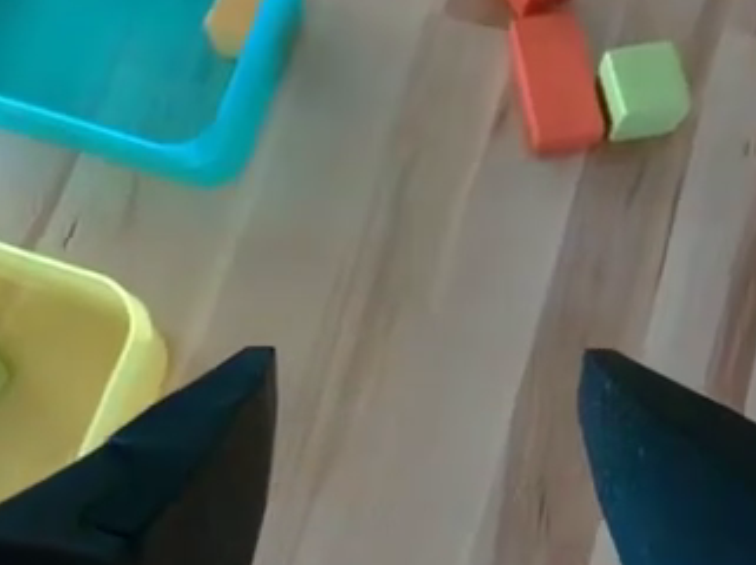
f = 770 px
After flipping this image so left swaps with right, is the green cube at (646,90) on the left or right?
left
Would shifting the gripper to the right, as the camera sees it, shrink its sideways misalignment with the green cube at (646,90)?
yes
